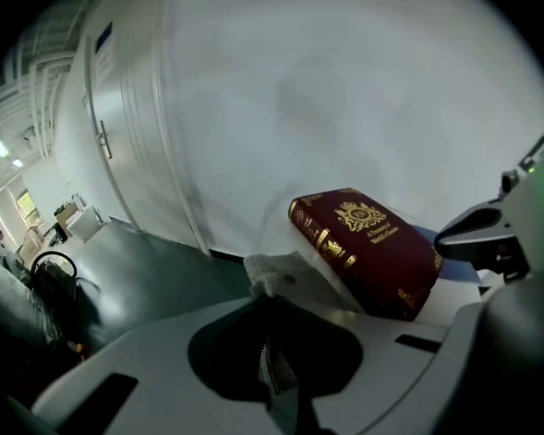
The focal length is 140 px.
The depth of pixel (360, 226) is 18 centimetres.
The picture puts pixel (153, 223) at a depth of 104 centimetres.
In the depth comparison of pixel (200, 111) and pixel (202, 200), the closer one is pixel (200, 111).
